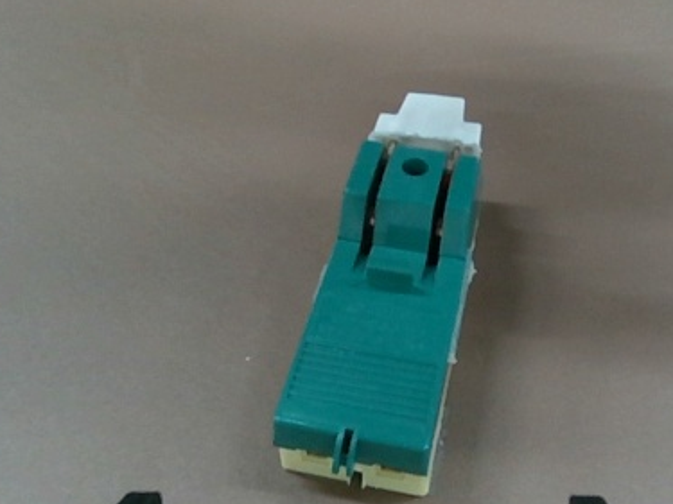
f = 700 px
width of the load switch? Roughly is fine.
Something like 4 cm.

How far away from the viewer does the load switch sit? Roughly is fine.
I'd say 21 cm.

